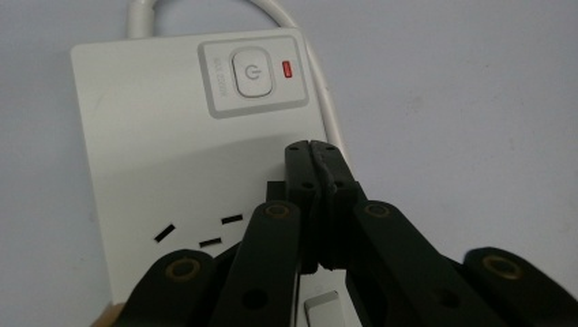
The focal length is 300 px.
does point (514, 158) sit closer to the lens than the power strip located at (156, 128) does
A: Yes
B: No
B
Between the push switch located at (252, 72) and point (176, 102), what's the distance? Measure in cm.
3 cm.
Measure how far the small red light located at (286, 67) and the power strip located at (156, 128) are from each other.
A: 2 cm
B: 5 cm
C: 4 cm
B
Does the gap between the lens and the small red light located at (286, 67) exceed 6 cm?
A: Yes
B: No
A
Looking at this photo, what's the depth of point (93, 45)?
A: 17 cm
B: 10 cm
B
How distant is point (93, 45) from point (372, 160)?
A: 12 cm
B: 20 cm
A
